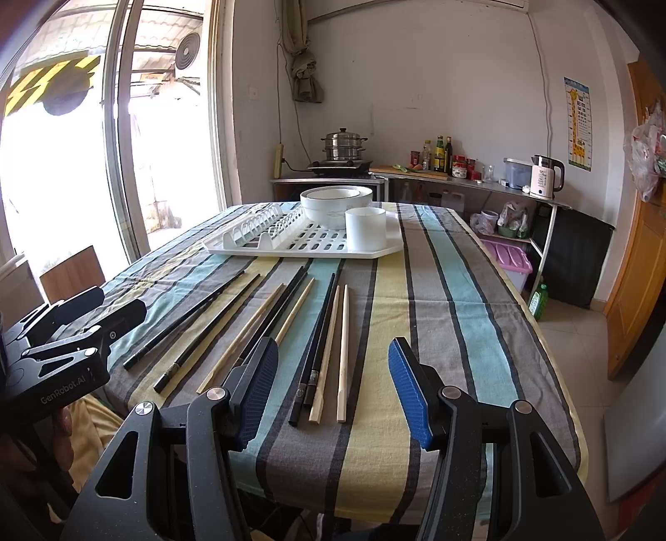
Estimate depth: the spot at column 153, row 213. In m, please. roughly 3.02 m
How far is the spot at column 208, row 201 from me, looking through this camera (m)? roughly 1.43 m
Any idea how far the spot at column 443, row 125 is from the spot at column 287, row 114 (m)? roughly 1.08 m
Range to the spot at column 441, row 142 (m)? roughly 1.41 m
Compute the depth of the spot at column 493, row 124 in camera coordinates. In m, please. roughly 1.22 m
How far does the spot at column 464, row 176 lie from the point of view of this shot (m)? roughly 1.36 m
From where this photo was taken, how far away is the spot at column 287, row 114 (m)? roughly 1.51 m
Say the depth of the spot at column 443, row 125. In m, please. roughly 1.38 m
